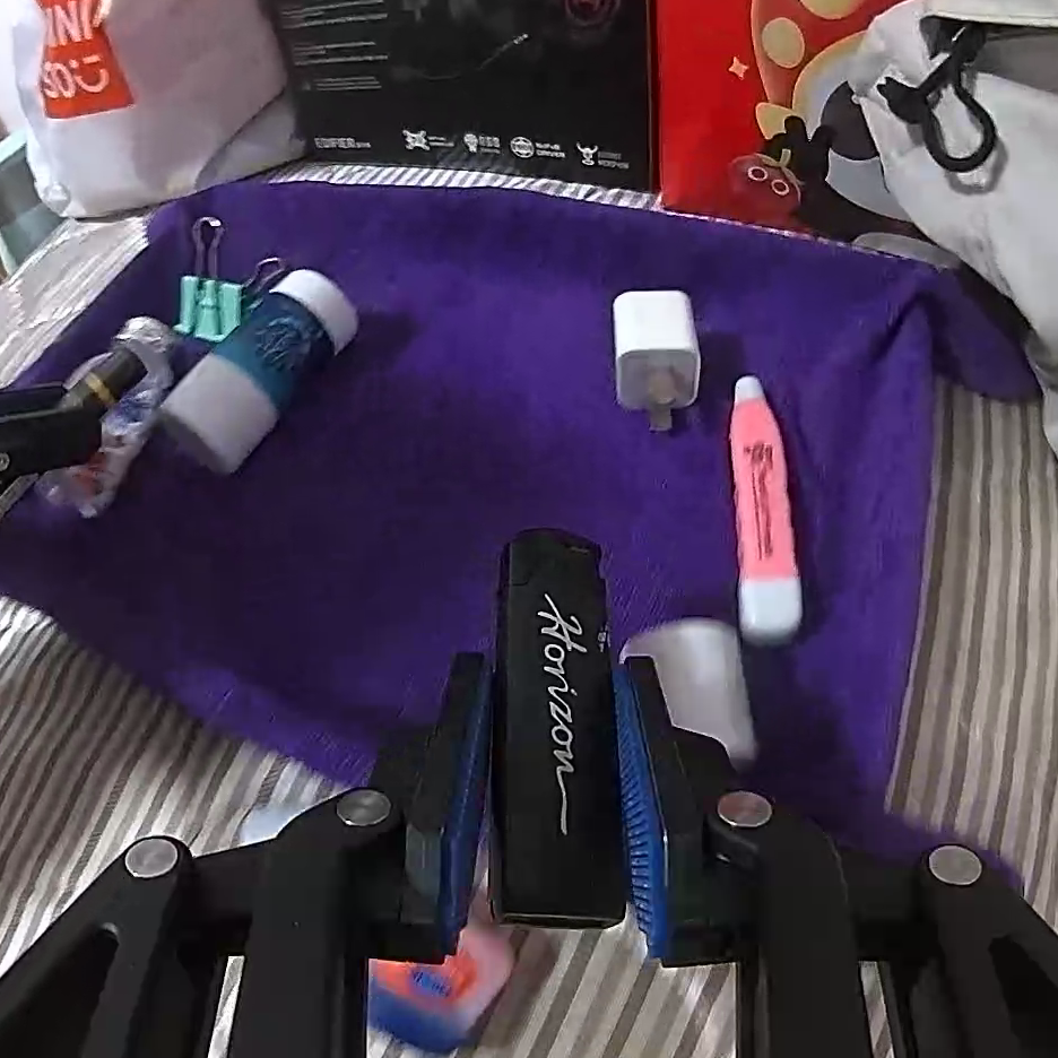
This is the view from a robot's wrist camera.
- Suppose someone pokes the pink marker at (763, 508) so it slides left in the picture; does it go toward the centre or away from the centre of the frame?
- Toward the centre.
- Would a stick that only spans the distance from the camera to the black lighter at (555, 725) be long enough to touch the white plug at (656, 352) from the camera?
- No.
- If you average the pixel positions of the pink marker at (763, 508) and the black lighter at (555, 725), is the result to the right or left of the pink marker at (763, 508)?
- Left.
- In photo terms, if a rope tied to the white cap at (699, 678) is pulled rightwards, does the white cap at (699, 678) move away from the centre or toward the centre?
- Away from the centre.
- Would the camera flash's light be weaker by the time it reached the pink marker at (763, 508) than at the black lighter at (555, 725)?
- Yes.
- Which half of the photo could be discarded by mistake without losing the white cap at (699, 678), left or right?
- Left.
